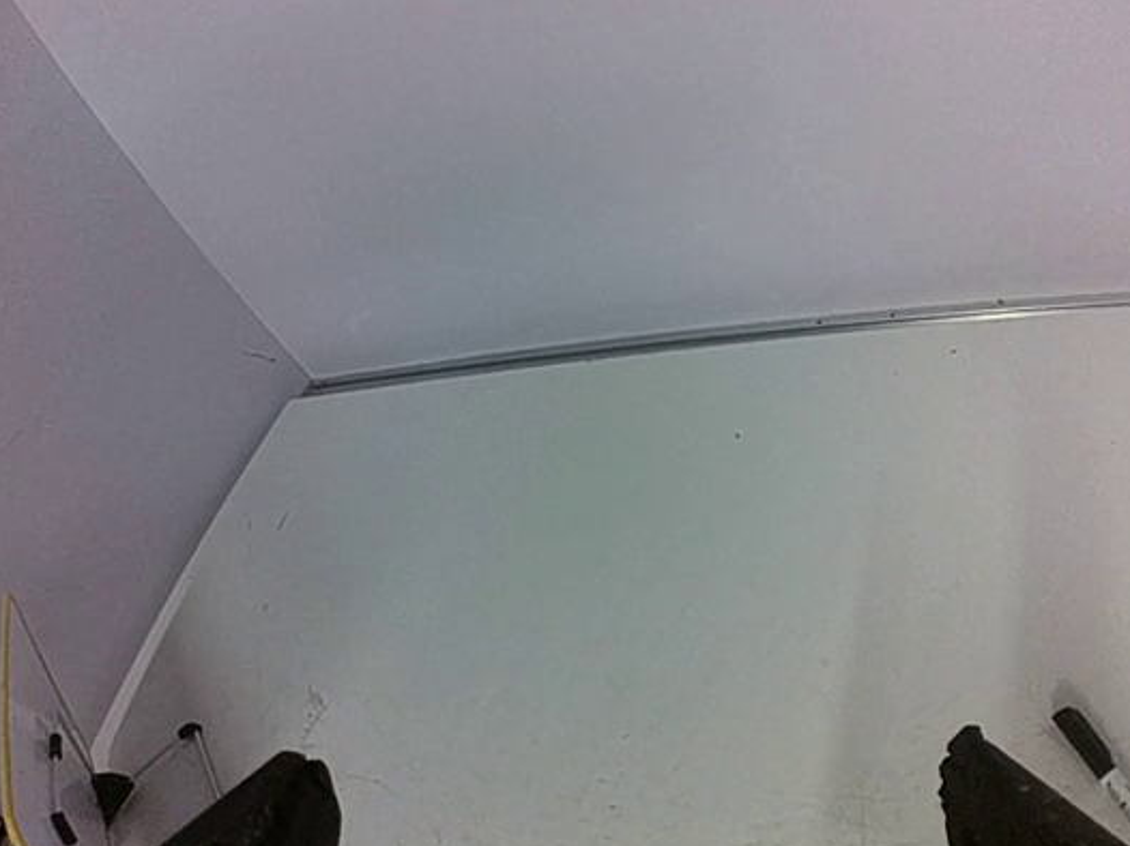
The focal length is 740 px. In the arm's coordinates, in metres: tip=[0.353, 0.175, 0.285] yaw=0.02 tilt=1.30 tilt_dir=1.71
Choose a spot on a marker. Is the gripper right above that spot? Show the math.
Marker: at (1068, 718)
Going straight down, the gripper lands: below the picture
Error right in the picture ~ 0.112 m
Error up in the picture ~ 0.090 m
Picture right, in the arm's axes = (cos(yaw), sin(yaw)) = (cos(0.02), sin(0.02)) = (1.000, 0.020)
Picture up, in the arm's axes = (-sin(yaw), cos(yaw)) = (-0.020, 1.000)
Move = error right * picture right + error up * picture up = 0.112 * (1.000, 0.020) + 0.090 * (-0.020, 1.000) = (0.110, 0.092) m
Goal = tip + move = (0.353, 0.175) + (0.110, 0.092) = (0.463, 0.267) m
Distance to move = sqrt(0.110**2 + 0.092**2) = 0.143 m
Lined up (within 0.02 m)? 0.143 >= 0.02, so no
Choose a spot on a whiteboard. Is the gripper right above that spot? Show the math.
Whiteboard: at (630, 640)
Going straight down, the gripper lands: below the picture
Error right in the picture ~ -0.125 m
Error up in the picture ~ 0.208 m
Picture right, in the arm's axes = (cos(yaw), sin(yaw)) = (cos(0.02), sin(0.02)) = (1.000, 0.020)
Picture up, in the arm's axes = (-sin(yaw), cos(yaw)) = (-0.020, 1.000)
Move = error right * picture right + error up * picture up = -0.125 * (1.000, 0.020) + 0.208 * (-0.020, 1.000) = (-0.129, 0.205) m
Goal = tip + move = (0.353, 0.175) + (-0.129, 0.205) = (0.224, 0.380) m
Distance to move = sqrt((-0.129)**2 + 0.205**2) = 0.242 m
Lined up (within 0.02 m)? 0.242 >= 0.02, so no
